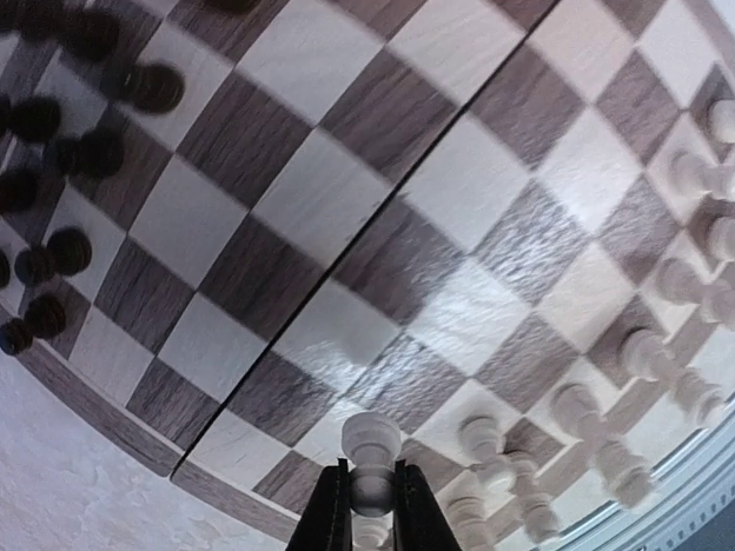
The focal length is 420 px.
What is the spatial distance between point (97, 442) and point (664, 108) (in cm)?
28.6

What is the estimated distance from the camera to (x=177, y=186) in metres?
0.11

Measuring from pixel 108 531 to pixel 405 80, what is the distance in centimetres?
29.2

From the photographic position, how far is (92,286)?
12.1cm

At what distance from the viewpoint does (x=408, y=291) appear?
124mm

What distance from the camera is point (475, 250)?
121mm

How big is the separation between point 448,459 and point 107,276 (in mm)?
138

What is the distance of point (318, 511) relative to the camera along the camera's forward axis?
0.07 m

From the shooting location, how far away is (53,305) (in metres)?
0.12

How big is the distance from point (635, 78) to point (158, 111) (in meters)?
0.15

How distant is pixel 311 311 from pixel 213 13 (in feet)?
0.31

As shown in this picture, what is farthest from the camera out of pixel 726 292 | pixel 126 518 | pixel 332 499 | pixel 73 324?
pixel 126 518

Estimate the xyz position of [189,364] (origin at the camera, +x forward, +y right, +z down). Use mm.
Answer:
(129, -60, 30)

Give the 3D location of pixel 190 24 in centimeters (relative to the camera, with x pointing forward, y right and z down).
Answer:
(9.9, -5.2, -7.4)

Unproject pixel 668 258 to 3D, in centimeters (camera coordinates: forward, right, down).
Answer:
(12.4, 10.9, -0.6)

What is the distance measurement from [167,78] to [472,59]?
8.6cm

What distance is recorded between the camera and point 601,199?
0.12m

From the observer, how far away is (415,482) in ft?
0.26

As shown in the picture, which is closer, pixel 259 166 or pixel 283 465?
pixel 259 166

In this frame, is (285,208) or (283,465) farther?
(283,465)

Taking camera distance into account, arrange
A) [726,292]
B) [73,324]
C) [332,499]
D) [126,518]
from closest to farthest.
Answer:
[332,499] → [726,292] → [73,324] → [126,518]

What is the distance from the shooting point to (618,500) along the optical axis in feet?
0.31
